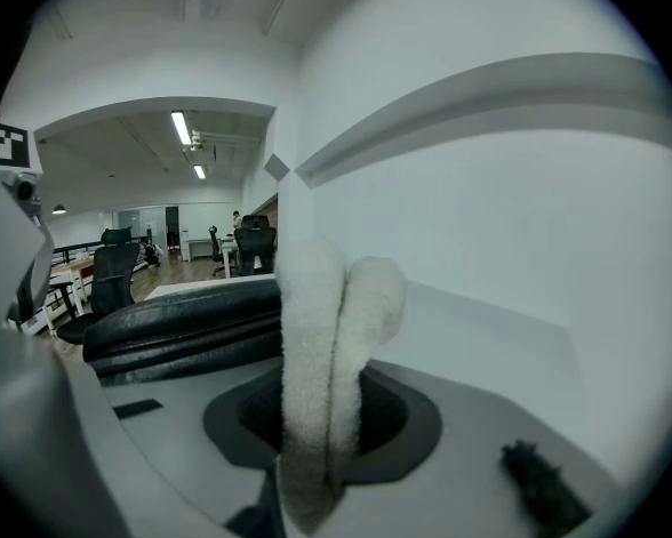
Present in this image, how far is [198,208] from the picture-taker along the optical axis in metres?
4.223

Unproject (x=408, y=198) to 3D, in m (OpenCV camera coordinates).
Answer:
(0.323, -0.313, 0.706)

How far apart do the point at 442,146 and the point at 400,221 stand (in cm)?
36.0

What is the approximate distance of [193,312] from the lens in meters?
0.091

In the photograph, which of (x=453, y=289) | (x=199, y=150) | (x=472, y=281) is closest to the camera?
(x=472, y=281)

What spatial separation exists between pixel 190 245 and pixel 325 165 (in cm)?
540.7

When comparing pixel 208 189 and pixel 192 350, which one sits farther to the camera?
pixel 208 189

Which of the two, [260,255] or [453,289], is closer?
[453,289]

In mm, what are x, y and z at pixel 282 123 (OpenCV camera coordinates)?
(-454, -1285, 1216)

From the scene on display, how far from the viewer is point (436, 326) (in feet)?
1.177

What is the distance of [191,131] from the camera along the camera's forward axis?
6.696 feet

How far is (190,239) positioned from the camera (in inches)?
168.83

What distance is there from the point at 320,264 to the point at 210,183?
6.233 meters

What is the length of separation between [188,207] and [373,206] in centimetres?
587.5

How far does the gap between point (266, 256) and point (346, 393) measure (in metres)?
2.316

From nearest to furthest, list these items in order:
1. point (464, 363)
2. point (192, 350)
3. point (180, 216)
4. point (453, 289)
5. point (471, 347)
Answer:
1. point (192, 350)
2. point (464, 363)
3. point (471, 347)
4. point (453, 289)
5. point (180, 216)

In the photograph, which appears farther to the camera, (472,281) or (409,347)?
(472,281)

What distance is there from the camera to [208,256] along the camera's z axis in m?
4.681

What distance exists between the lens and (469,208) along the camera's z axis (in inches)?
19.90

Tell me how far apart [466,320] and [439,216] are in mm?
408

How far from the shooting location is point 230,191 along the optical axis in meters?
4.536

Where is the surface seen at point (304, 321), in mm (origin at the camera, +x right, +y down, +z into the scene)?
(-14, 23, 74)

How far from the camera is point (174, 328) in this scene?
80 mm
